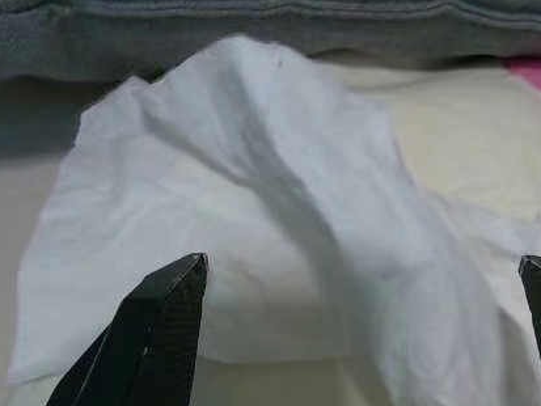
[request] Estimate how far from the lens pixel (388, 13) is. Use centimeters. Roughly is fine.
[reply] about 16 centimeters
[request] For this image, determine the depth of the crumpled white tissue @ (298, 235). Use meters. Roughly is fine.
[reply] about 0.14 meters
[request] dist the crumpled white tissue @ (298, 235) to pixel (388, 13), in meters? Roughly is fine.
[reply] about 0.08 meters
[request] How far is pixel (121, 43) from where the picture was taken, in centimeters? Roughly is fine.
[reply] about 16 centimeters
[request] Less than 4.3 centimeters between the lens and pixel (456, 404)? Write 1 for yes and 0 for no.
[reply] 0
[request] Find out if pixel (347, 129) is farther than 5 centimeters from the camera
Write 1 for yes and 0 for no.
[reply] 1
